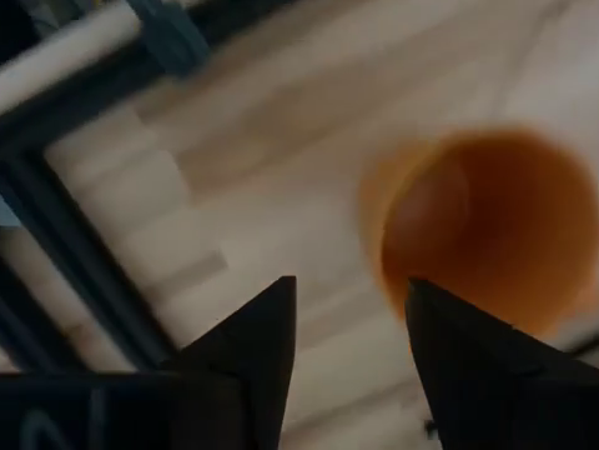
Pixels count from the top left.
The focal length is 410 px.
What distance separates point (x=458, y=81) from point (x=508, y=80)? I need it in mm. 29
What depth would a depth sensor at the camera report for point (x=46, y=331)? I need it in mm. 243
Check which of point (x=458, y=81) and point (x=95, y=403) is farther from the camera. point (x=458, y=81)
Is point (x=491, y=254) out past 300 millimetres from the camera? No.
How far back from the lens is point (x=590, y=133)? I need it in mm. 227
